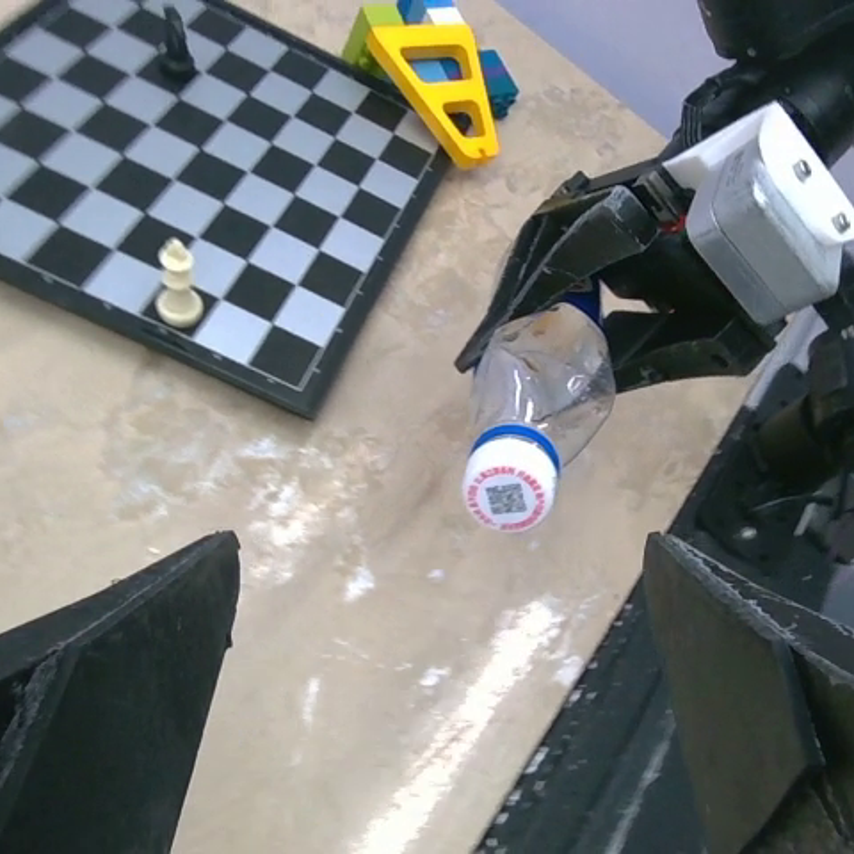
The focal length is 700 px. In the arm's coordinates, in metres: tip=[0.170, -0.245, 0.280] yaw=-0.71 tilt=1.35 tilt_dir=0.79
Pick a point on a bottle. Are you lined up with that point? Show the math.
Bottle: at (543, 395)
Where the gripper would land if it went straight down: (306, 704)
Gap right in the image ≈ 0.052 m
Gap up in the image ≈ 0.080 m
Image right, in the arm's axes = (cos(yaw), sin(yaw)) = (cos(-0.71), sin(-0.71)) = (0.758, -0.652)
Image up, in the arm's axes = (-sin(yaw), cos(yaw)) = (0.652, 0.758)
Move = gap right × image right + gap up × image up = 0.052 × (0.758, -0.652) + 0.080 × (0.652, 0.758) = (0.092, 0.027) m
Target = tip + move = (0.170, -0.245) + (0.092, 0.027) = (0.262, -0.218) m
Length of the move = √(0.092² + 0.027²) = 0.096 m
Lined up (within 0.02 m)? 0.096 ≥ 0.02, so no
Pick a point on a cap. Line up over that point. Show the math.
Cap: at (515, 467)
Where the gripper would land if it went straight down: (306, 704)
Gap right in the image ≈ 0.035 m
Gap up in the image ≈ 0.043 m
Image right, in the arm's axes = (cos(yaw), sin(yaw)) = (cos(-0.71), sin(-0.71)) = (0.758, -0.652)
Image up, in the arm's axes = (-sin(yaw), cos(yaw)) = (0.652, 0.758)
Move = gap right × image right + gap up × image up = 0.035 × (0.758, -0.652) + 0.043 × (0.652, 0.758) = (0.055, 0.010) m
Target = tip + move = (0.170, -0.245) + (0.055, 0.010) = (0.225, -0.235) m
Length of the move = √(0.055² + 0.010²) = 0.056 m
Lined up to begin with (within 0.02 m)? 0.056 ≥ 0.02, so no
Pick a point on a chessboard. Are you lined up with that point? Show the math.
Chessboard: at (57, 159)
Where the gripper would land if it went straight down: (306, 704)
Gap right in the image ≈ -0.199 m
Gap up in the image ≈ 0.321 m
Image right, in the arm's axes = (cos(yaw), sin(yaw)) = (cos(-0.71), sin(-0.71)) = (0.758, -0.652)
Image up, in the arm's axes = (-sin(yaw), cos(yaw)) = (0.652, 0.758)
Move = gap right × image right + gap up × image up = -0.199 × (0.758, -0.652) + 0.321 × (0.652, 0.758) = (0.058, 0.373) m
Target = tip + move = (0.170, -0.245) + (0.058, 0.373) = (0.228, 0.128) m
Length of the move = √(0.058² + 0.373²) = 0.377 m
Lined up (within 0.02 m)? 0.377 ≥ 0.02, so no
